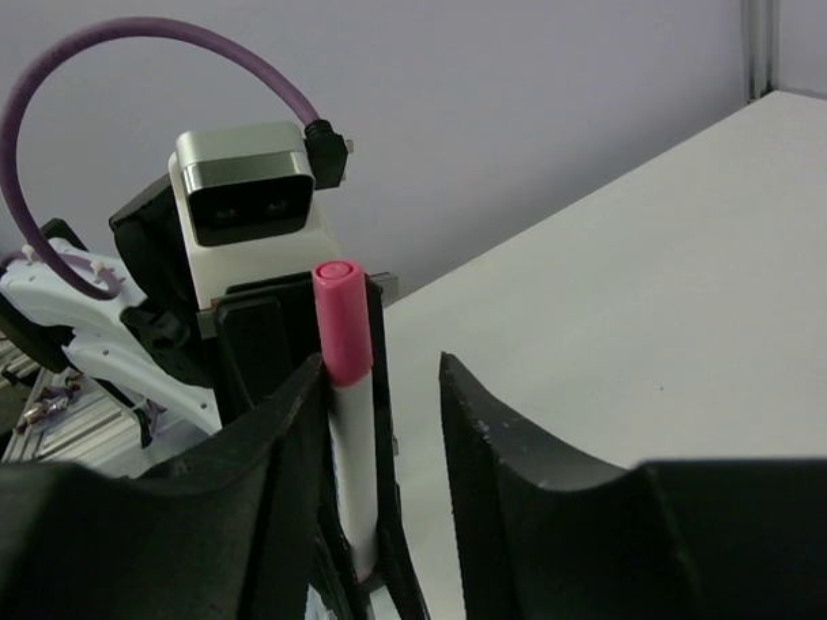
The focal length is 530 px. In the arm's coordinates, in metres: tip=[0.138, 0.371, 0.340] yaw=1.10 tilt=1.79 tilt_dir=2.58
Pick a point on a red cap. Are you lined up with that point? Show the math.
Red cap: pixel (339, 279)
Going straight down, the gripper lands at: (382, 369)
Offset right in the image ≈ 0.005 m, after correcting for the viewing angle (in raw pixels, the point is left of the landing spot)
Offset up in the image ≈ -0.008 m, after correcting for the viewing angle (in raw pixels, the point is above the landing spot)
Image right, in the arm's axes = (cos(yaw), sin(yaw)) = (cos(1.10), sin(1.10)) = (0.454, 0.891)
Image up, in the arm's axes = (-sin(yaw), cos(yaw)) = (-0.891, 0.454)
Move = offset right × image right + offset up × image up = 0.005 × (0.454, 0.891) + (-0.008) × (-0.891, 0.454) = (0.009, 0.001) m
Target = tip + move = (0.138, 0.371) + (0.009, 0.001) = (0.147, 0.372) m
Length of the move = √(0.009² + 0.001²) = 0.009 m
Lined up (within 0.02 m)? 0.009 < 0.02, so yes
